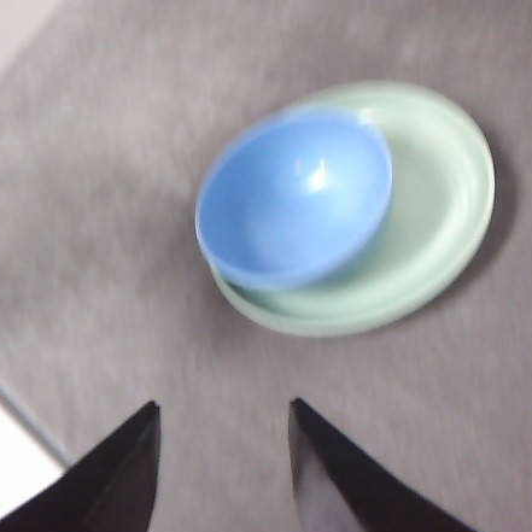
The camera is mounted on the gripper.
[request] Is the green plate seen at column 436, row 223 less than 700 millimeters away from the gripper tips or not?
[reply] yep
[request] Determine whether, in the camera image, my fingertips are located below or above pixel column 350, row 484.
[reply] In the camera image, the fingertips are above pixel column 350, row 484.
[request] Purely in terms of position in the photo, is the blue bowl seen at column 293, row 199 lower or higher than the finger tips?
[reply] The blue bowl seen at column 293, row 199 is higher in the photo.
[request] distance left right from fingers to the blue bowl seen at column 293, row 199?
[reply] I'd say 55 millimeters to the right.
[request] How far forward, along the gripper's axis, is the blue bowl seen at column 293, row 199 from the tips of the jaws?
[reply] 308 millimeters forward.
